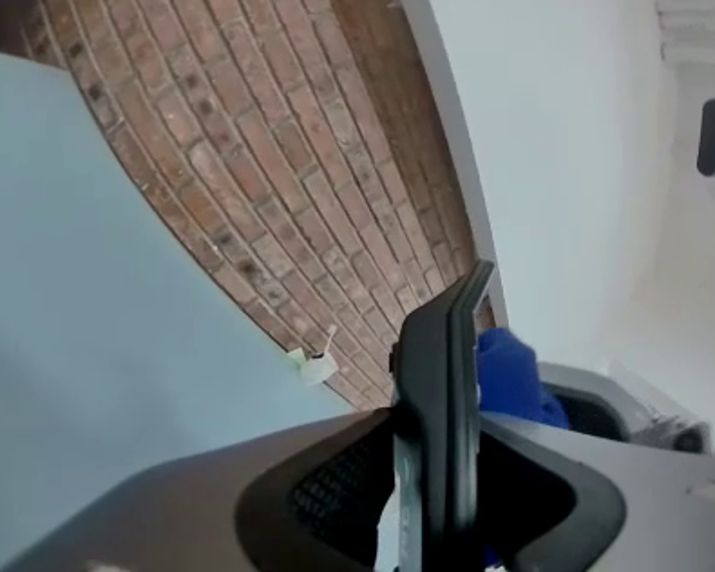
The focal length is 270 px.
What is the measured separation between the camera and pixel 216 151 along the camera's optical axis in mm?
537

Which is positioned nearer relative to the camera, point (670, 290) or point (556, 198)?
point (556, 198)

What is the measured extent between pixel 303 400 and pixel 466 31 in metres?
0.955

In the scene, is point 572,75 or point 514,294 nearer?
point 572,75

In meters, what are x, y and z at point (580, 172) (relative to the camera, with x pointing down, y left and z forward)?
(-0.388, -0.722, 0.672)

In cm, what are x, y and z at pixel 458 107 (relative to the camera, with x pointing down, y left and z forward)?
(-40.2, -20.9, 51.2)

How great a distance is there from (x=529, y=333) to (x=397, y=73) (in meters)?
1.046

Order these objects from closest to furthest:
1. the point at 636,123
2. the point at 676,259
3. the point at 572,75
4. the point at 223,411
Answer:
the point at 223,411 → the point at 572,75 → the point at 636,123 → the point at 676,259

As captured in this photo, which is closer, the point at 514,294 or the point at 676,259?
the point at 514,294

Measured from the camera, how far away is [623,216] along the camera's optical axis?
861mm

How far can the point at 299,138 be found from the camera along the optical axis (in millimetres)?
576

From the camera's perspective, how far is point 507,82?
1.592ft

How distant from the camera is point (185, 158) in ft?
1.712

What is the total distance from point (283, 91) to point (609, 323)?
2063 millimetres

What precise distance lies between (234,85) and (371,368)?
3.005 ft

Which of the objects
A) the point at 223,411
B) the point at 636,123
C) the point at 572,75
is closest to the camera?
the point at 223,411

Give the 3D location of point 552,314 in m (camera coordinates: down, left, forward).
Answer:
(0.127, -0.825, 0.969)

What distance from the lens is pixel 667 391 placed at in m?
0.973

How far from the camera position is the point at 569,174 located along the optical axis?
661mm

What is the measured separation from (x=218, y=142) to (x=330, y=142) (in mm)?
244

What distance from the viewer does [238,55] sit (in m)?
0.456

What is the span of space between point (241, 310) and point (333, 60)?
0.636 m

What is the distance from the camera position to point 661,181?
2.878 ft
